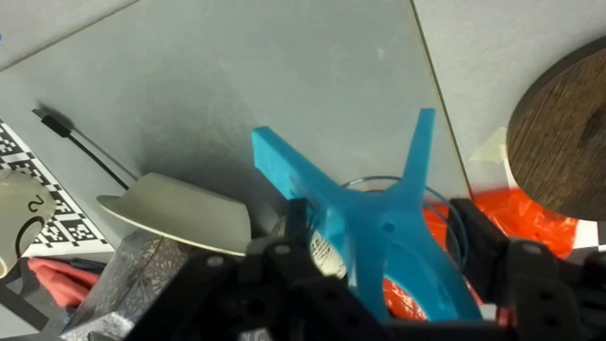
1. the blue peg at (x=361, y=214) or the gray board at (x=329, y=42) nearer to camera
The blue peg.
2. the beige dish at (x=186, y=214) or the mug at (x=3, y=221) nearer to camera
The beige dish.
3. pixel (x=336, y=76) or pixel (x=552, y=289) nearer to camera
Pixel (x=552, y=289).
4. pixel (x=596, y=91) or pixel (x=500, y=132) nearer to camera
Pixel (x=596, y=91).
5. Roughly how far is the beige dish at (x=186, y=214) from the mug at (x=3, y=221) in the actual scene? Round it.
25 cm.
